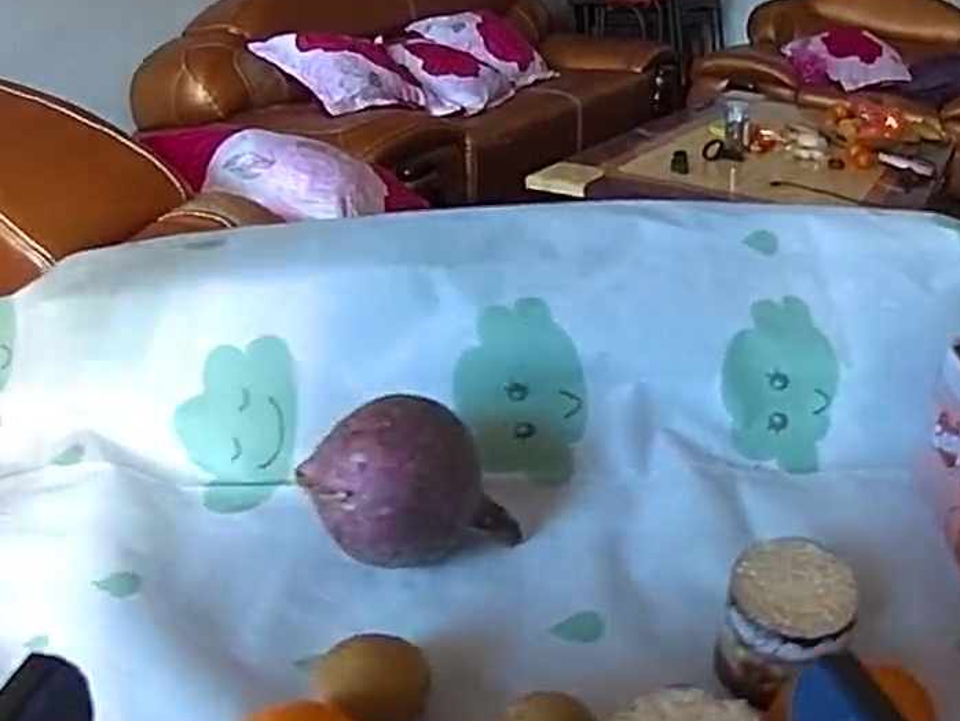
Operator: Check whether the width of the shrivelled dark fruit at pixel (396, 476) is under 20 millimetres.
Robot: no
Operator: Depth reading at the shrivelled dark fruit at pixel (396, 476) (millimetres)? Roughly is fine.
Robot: 217 millimetres, roughly.
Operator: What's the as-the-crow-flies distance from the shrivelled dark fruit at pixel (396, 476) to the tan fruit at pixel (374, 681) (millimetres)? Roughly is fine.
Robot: It comes to 56 millimetres.
